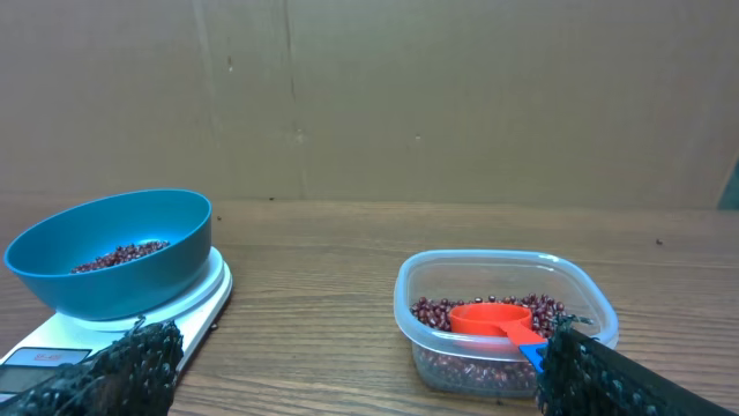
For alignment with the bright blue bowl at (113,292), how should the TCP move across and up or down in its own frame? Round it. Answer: To center the bright blue bowl at (113,292) on the tool axis, the gripper moves 20 centimeters to the left and 12 centimeters down.
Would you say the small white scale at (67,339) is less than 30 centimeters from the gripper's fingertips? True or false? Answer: False
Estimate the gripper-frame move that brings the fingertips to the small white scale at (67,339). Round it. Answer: Move the gripper 27 centimeters to the left, 17 centimeters down and 18 centimeters forward.
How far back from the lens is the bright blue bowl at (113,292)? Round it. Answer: Maybe 30 centimeters.
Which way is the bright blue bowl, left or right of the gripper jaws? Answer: Confirmed: left.
